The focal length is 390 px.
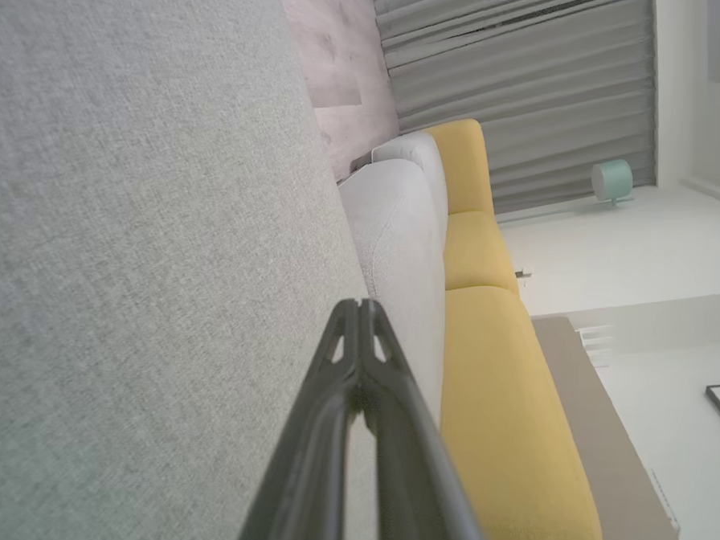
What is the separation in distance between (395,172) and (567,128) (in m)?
2.70

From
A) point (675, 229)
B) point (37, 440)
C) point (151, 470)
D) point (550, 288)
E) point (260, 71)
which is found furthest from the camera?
point (675, 229)

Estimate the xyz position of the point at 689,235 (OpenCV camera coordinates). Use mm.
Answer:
(1970, -205, 2303)

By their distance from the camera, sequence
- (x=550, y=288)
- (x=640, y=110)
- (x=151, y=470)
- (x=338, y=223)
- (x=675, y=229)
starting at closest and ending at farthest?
(x=151, y=470), (x=338, y=223), (x=550, y=288), (x=675, y=229), (x=640, y=110)

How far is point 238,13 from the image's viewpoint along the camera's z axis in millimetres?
262

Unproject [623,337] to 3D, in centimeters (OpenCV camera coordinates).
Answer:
(128.2, 32.6, 188.0)

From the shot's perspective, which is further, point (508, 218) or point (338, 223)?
point (508, 218)

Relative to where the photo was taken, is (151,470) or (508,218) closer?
(151,470)

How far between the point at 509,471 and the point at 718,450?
112.4cm

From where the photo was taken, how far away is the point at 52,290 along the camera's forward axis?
117 millimetres

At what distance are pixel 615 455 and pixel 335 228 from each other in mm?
1259

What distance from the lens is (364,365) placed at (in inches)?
3.08

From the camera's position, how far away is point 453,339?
1.37 m

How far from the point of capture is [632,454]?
1.13 meters

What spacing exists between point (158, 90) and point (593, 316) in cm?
210.8

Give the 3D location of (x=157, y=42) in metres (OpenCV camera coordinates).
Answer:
(-0.094, -0.105, 0.178)

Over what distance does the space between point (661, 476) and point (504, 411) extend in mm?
848

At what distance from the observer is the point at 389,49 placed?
10.824ft

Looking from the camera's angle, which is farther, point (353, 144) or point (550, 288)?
point (550, 288)

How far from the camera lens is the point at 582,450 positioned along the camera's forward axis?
1194 mm

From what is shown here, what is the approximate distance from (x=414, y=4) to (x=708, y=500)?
3.54 metres

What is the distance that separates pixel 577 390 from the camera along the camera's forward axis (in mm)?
1428

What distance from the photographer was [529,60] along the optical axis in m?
3.14
